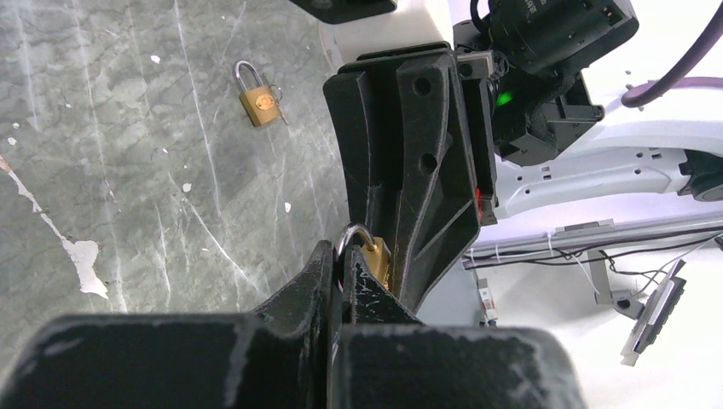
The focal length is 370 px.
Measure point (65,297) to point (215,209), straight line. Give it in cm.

11.1 centimetres

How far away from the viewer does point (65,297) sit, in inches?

7.4 inches

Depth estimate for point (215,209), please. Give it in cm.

28.0 centimetres

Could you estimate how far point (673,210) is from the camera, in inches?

26.0 inches

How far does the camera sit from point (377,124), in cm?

18.2 centimetres

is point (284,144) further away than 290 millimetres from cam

Yes

